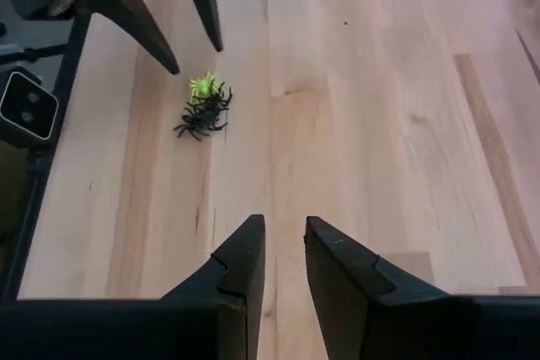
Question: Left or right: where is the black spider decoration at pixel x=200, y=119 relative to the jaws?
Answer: Left

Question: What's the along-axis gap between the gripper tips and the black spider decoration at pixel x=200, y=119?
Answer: 6.1 in

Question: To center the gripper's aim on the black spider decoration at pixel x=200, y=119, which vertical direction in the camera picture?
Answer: Up

